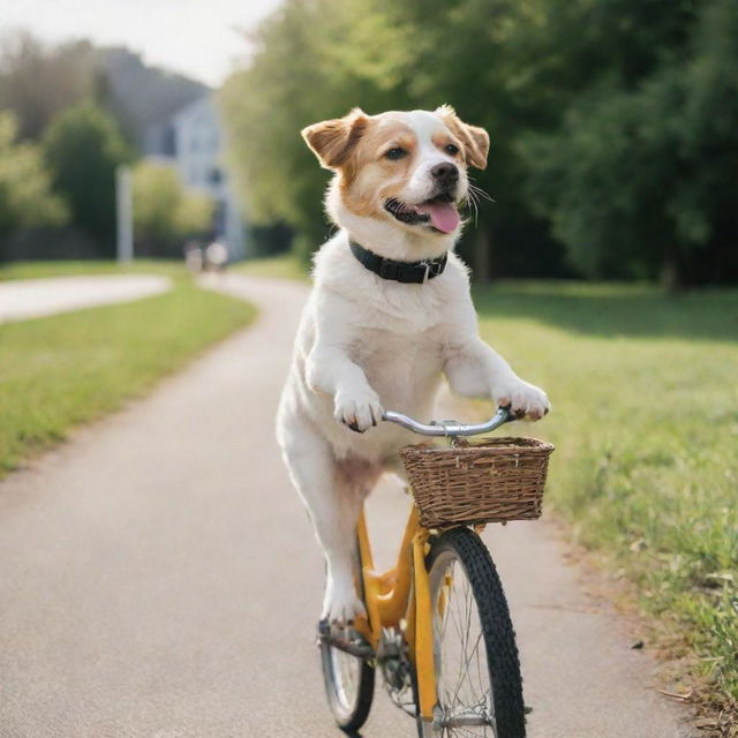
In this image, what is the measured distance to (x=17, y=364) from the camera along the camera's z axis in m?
12.1

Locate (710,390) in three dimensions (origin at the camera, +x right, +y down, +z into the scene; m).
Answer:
(3.18, 0.20, 9.38)

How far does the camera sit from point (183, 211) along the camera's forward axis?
69000mm

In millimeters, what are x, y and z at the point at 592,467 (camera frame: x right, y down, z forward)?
(1378, 609, 6215)

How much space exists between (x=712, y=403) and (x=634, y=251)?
16.9 m

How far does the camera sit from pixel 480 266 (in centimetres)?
3400

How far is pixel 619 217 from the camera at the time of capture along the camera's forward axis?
2317 cm

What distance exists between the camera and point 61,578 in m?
5.04

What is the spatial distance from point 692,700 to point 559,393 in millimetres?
5946

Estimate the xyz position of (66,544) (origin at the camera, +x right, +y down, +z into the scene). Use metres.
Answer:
(-1.68, 0.98, 5.59)

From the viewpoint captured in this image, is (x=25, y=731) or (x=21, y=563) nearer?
(x=25, y=731)

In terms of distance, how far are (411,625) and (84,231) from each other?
2547 inches

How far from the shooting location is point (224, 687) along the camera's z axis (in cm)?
386

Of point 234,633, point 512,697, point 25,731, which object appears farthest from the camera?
point 234,633

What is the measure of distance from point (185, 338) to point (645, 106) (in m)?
11.4

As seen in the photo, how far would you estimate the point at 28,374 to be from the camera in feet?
36.4

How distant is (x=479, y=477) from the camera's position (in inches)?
104

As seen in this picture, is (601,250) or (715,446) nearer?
(715,446)

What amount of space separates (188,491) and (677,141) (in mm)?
17260

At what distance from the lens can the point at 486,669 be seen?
2758 mm

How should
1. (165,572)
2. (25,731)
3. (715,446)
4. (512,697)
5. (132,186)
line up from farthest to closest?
(132,186)
(715,446)
(165,572)
(25,731)
(512,697)

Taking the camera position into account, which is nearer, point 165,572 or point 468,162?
point 468,162

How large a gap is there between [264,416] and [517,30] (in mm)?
18050
